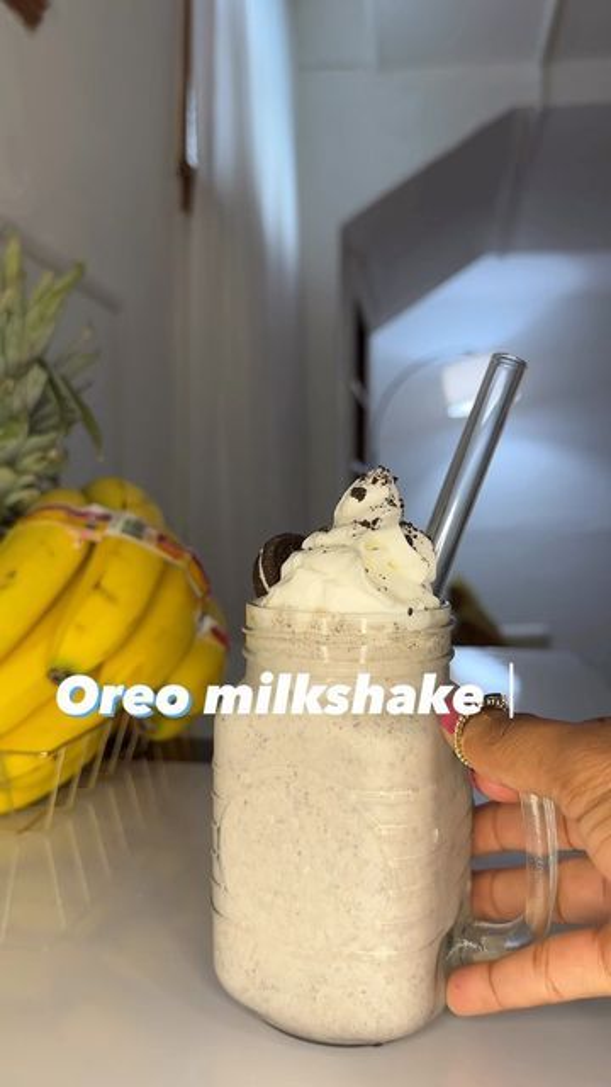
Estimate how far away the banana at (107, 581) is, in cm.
58.7
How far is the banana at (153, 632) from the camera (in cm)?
63.4
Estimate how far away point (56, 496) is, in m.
0.63
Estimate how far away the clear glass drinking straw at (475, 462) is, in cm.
45.5
